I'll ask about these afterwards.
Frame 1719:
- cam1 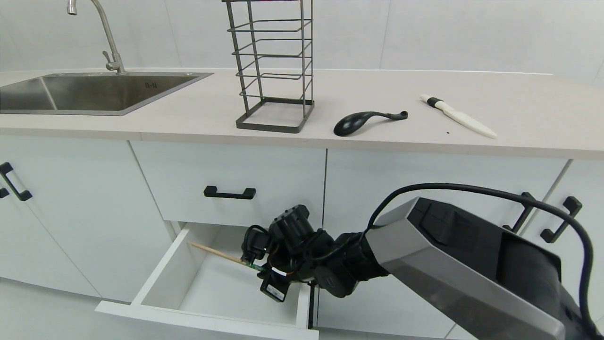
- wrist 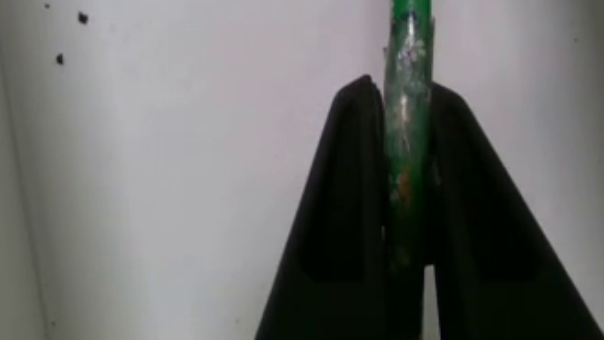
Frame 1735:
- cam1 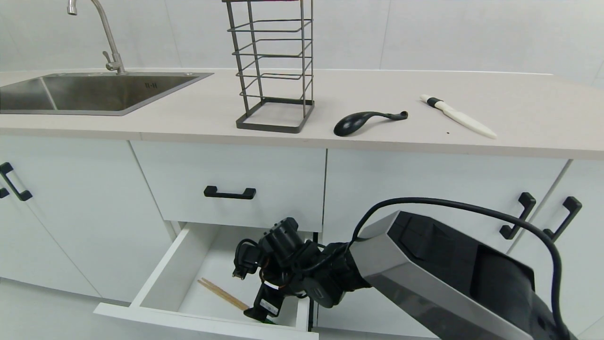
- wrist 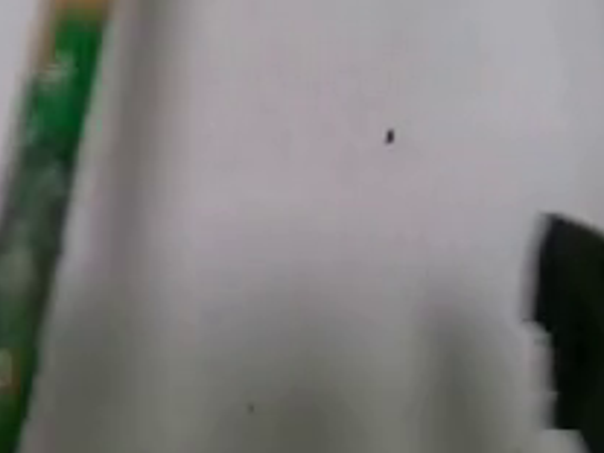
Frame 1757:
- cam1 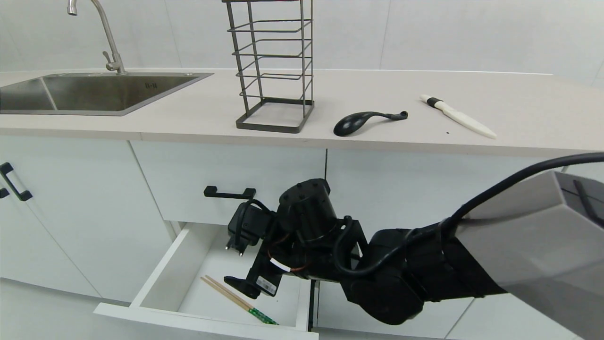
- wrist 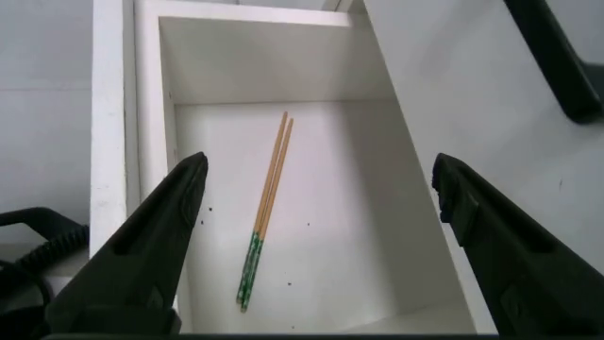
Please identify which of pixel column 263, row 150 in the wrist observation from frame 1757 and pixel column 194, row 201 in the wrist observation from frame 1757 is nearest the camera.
pixel column 194, row 201 in the wrist observation from frame 1757
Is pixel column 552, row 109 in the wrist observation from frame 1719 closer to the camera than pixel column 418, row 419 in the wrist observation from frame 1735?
No.
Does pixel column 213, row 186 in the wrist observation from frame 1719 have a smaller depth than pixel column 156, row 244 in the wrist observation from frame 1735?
No.
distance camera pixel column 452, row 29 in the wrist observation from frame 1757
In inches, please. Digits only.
7
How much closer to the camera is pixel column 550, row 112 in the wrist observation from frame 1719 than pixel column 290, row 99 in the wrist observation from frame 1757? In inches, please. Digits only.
7
